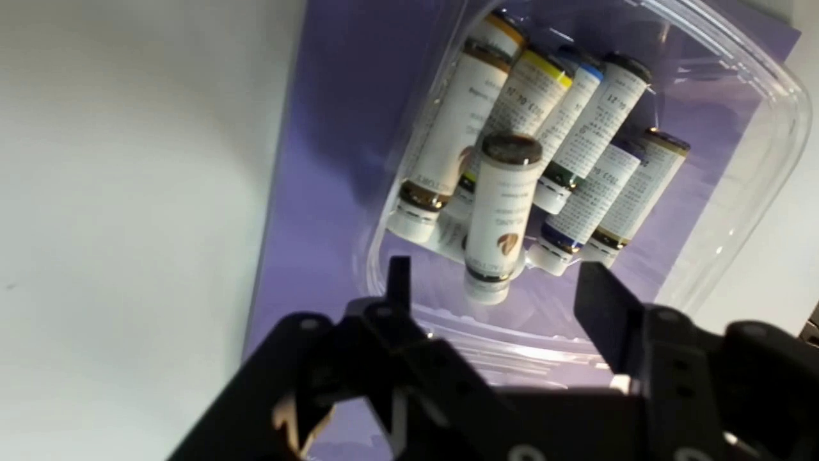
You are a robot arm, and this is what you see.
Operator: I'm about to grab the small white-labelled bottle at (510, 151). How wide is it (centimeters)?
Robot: 2.4
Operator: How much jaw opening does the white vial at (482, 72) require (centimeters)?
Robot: 1.8
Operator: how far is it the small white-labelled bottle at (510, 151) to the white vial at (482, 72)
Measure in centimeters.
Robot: 3.3
